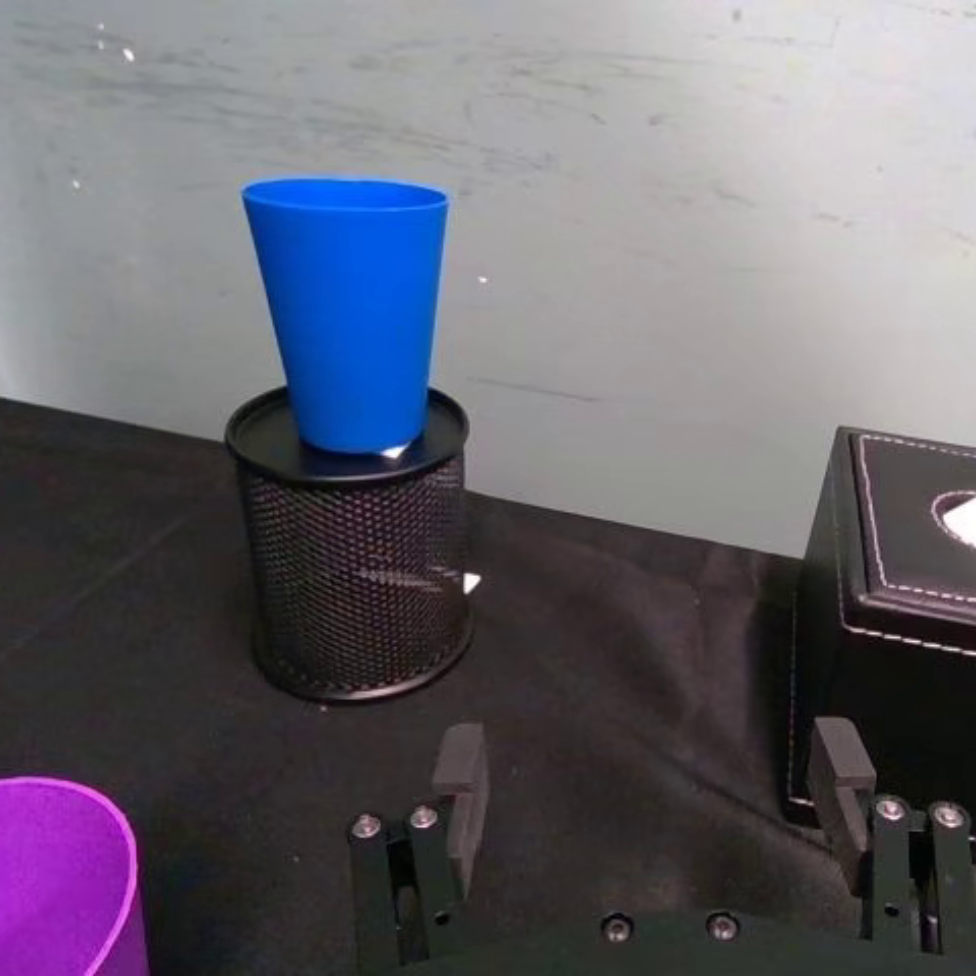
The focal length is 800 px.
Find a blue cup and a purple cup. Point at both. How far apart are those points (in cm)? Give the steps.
Blue cup: pixel (350, 249), depth ~ 23.0 cm
Purple cup: pixel (37, 852), depth ~ 19.7 cm
Difference across the image ~ 17.3 cm
Depth difference = 23.0 - 19.7 = 3.3 cm
Straight-line distance = sqrt(difference across the image**2 + depth difference**2) = sqrt(17.3**2 + 3.3**2) = 17.6 cm
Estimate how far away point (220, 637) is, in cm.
32.3
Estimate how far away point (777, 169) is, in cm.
57.0
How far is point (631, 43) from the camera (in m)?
0.558
